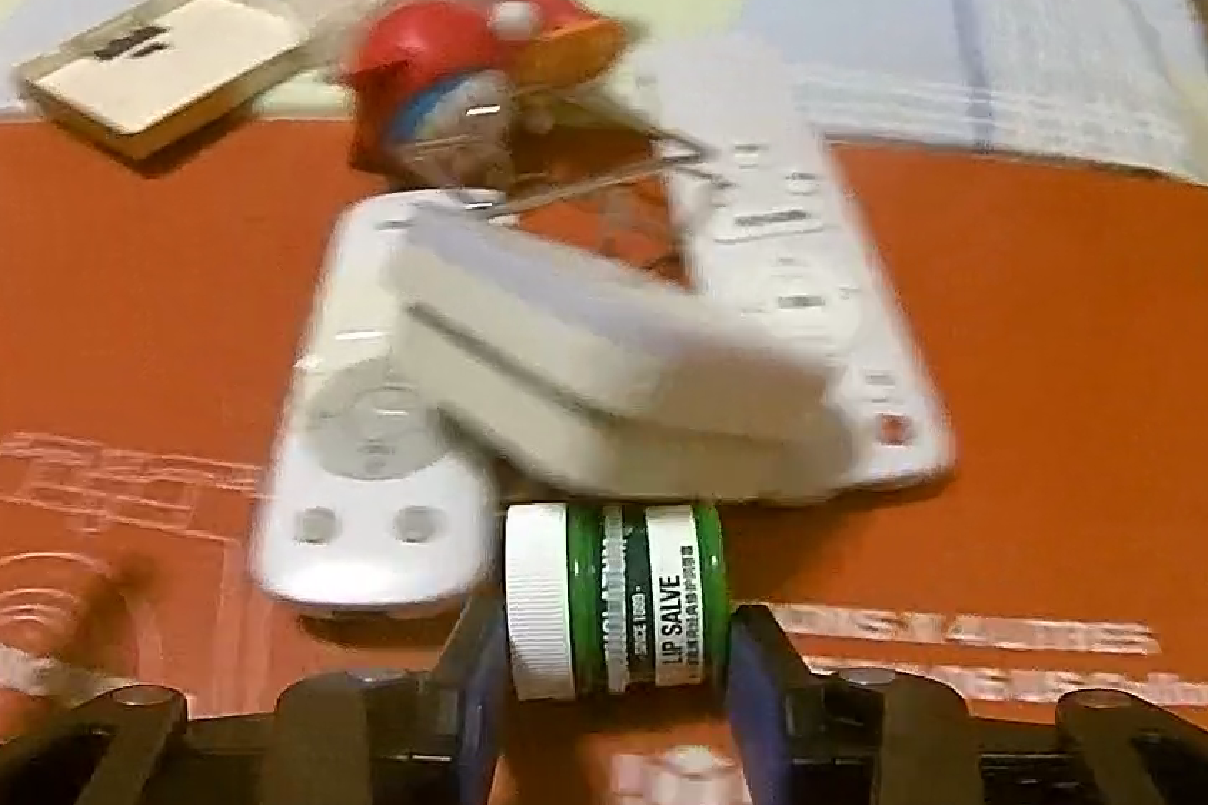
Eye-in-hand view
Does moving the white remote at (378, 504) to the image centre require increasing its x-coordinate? Yes.
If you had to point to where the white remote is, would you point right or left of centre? Left.
